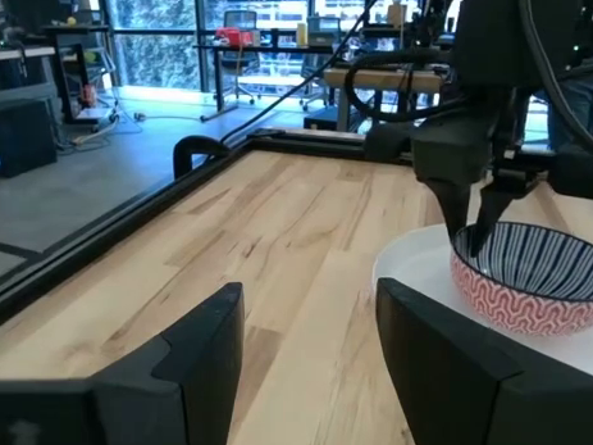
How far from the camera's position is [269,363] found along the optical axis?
30.1 cm

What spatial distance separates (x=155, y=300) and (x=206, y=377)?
31.7 cm

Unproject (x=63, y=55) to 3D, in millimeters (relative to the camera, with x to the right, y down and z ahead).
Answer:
(-2209, -1577, 3775)

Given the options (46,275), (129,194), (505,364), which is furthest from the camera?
(129,194)

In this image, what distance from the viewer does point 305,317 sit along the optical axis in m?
0.351

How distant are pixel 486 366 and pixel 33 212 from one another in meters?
2.787

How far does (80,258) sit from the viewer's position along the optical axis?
1.324ft

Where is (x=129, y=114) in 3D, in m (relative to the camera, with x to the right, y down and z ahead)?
(-1.791, -1.154, 4.341)

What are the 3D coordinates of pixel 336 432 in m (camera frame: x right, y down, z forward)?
(0.024, 0.128, 0.253)

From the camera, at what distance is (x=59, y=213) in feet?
7.691

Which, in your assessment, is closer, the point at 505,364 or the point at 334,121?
the point at 505,364

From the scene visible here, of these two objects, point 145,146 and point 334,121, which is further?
point 145,146

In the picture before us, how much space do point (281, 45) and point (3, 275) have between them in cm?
323.8

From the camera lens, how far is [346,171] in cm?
69.1

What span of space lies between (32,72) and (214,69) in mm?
1888

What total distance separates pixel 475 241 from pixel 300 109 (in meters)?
4.264

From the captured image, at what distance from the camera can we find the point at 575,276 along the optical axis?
0.356 metres

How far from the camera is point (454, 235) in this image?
1.176 feet

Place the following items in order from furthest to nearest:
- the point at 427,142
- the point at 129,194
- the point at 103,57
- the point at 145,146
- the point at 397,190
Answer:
the point at 103,57 → the point at 145,146 → the point at 129,194 → the point at 397,190 → the point at 427,142

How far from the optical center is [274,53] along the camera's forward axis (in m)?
4.026

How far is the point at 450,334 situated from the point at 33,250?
2302 millimetres

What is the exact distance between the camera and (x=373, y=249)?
462mm

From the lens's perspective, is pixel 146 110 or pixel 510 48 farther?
pixel 146 110
